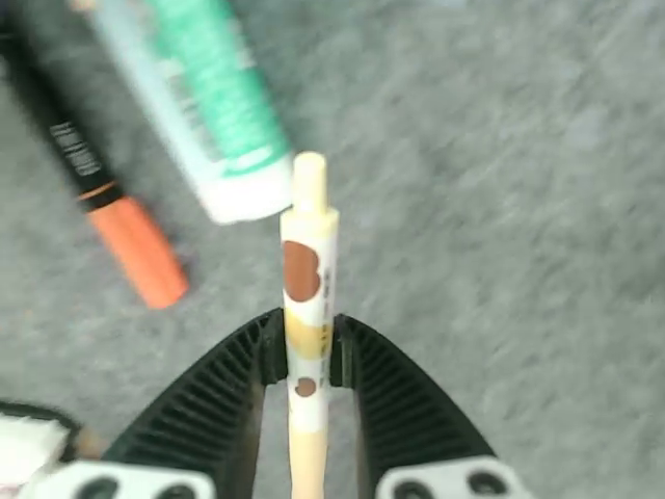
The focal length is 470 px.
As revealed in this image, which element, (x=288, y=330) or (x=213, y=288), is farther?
(x=213, y=288)

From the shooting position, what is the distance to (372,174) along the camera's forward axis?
13.3 centimetres

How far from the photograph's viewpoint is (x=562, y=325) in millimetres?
154

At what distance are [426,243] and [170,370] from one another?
12.2 centimetres

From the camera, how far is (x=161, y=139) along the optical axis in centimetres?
13.6

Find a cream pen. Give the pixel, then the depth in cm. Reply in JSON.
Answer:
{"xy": [308, 260], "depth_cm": 10.1}

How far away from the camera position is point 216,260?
159 millimetres

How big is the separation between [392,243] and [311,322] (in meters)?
0.044

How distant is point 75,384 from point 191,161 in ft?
0.478

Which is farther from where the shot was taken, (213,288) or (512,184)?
(213,288)

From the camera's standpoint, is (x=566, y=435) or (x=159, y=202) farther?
(x=566, y=435)

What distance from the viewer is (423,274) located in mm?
150

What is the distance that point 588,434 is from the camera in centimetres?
18.1

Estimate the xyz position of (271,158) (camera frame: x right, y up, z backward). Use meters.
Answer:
(-0.018, 0.023, -0.116)

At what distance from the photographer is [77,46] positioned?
0.124 meters

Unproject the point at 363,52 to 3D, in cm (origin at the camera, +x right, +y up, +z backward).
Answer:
(0.5, 4.9, -11.5)

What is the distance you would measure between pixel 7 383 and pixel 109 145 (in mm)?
151

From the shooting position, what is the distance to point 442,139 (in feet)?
0.409
